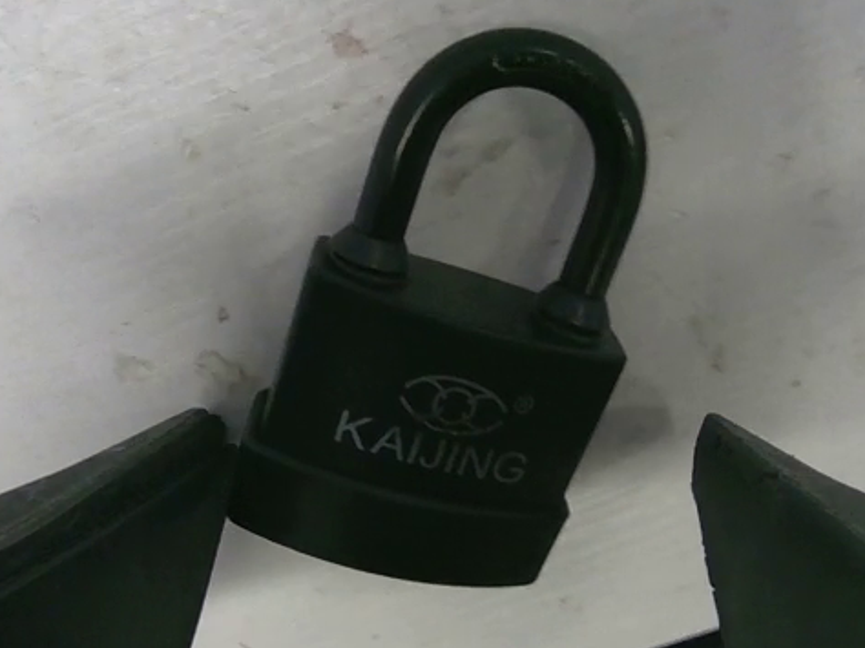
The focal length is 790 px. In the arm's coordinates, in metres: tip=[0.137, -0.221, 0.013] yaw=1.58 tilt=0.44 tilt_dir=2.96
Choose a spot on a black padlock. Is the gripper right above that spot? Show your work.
Black padlock: pixel (444, 400)
Where the gripper would land: (454, 426)
Offset right in the image ≈ -0.002 m
Offset up in the image ≈ 0.018 m
Image right, in the arm's axes = (cos(yaw), sin(yaw)) = (cos(1.58), sin(1.58)) = (-0.009, 1.000)
Image up, in the arm's axes = (-sin(yaw), cos(yaw)) = (-1.000, -0.009)
Move = offset right × image right + offset up × image up = -0.002 × (-0.009, 1.000) + 0.018 × (-1.000, -0.009) = (-0.018, -0.002) m
New position = tip + move = (0.137, -0.221) + (-0.018, -0.002) = (0.119, -0.223) m
Length of the move = √((-0.018)² + (-0.002)²) = 0.018 m
Lined up (within 0.02 m)? 0.018 < 0.02, so yes
